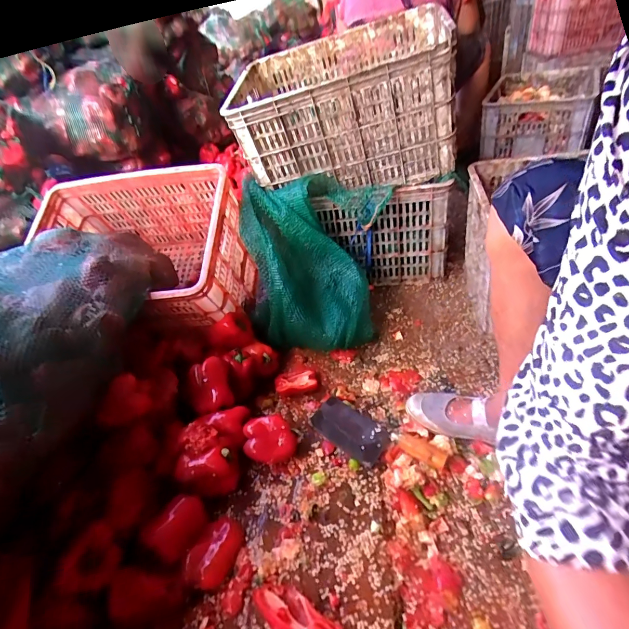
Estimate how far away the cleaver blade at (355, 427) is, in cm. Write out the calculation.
Edges: (318, 407), (381, 454)
Physical span ≈ 15.0 cm
Span in the image = √((381 − 318)² + (454 − 407)²) = 79 px
Focal length ≈ 390 px
Depth = focal length × physical span ÷ span in the image = 390 × 15.0 ÷ 79 = 74.1 cm
